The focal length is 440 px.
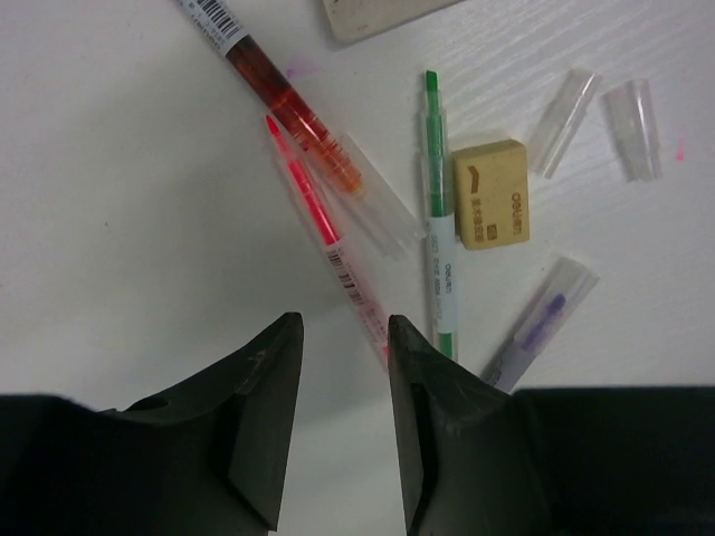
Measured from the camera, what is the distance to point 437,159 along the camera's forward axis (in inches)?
5.66

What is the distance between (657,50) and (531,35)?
40 millimetres

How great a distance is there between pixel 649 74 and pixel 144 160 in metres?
0.164

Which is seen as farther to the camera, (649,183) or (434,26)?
(649,183)

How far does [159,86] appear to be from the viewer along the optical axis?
0.439 ft

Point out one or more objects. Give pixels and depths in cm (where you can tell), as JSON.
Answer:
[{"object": "red pen", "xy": [293, 107], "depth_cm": 13.3}, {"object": "tan eraser", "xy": [488, 193], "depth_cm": 14.0}, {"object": "pink pen", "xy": [316, 225], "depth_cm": 15.5}, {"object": "green pen", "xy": [437, 212], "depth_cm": 15.1}, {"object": "white eraser", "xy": [381, 11]}]

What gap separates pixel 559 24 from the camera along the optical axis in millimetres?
127

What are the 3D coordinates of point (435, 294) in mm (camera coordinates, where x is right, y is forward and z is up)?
(29, 168, -8)

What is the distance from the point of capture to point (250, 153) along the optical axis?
144 mm

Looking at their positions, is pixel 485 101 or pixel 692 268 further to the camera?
pixel 692 268

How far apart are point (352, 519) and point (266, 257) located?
164 millimetres

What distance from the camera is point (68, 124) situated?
13.8 centimetres

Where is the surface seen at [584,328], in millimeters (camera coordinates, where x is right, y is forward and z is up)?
(93, 180, -23)

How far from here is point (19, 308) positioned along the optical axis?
0.560ft

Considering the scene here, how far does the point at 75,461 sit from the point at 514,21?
0.145 metres

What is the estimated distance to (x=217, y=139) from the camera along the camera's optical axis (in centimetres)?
14.2

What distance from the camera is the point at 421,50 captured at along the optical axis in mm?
130

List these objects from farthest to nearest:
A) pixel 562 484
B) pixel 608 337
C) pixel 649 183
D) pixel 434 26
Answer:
pixel 608 337
pixel 649 183
pixel 434 26
pixel 562 484
